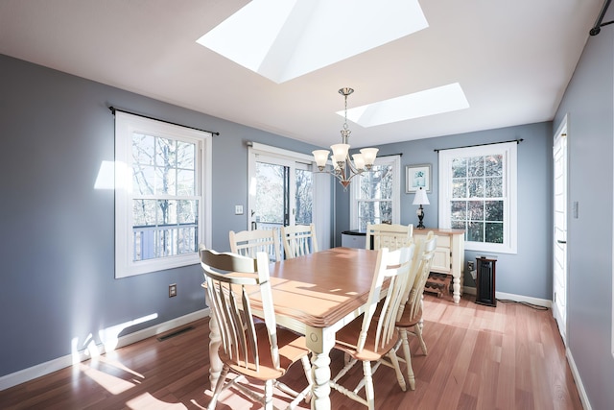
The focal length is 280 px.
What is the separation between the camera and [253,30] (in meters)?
2.19

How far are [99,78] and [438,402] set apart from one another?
3.54 meters

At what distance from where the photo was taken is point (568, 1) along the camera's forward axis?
4.86 ft

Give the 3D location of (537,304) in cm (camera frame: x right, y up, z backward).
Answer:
(295, -127, -363)

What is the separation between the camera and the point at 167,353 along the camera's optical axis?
246 centimetres

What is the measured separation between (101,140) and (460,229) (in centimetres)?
445

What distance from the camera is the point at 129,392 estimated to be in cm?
195

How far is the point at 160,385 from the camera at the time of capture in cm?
202

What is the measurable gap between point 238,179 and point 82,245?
174 cm

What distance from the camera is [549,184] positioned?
3576 millimetres

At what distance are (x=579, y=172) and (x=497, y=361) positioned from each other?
5.17 ft

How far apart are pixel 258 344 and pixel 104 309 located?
176cm

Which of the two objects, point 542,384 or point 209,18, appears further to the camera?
point 542,384

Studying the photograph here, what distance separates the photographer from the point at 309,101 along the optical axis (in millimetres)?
2912

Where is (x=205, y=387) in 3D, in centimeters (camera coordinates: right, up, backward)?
(-71, -128, -200)

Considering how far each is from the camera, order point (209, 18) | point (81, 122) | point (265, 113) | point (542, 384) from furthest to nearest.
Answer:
point (265, 113) > point (81, 122) > point (542, 384) > point (209, 18)

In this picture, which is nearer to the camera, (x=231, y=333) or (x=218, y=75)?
(x=231, y=333)

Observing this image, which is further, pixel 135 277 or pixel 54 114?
pixel 135 277

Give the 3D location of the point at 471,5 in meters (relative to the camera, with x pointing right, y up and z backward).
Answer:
(0.88, 1.06, -1.52)

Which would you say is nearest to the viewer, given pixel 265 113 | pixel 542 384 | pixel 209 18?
pixel 209 18

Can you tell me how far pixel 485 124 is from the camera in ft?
12.3

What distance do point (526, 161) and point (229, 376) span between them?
13.8ft

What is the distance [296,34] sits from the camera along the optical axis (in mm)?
2340
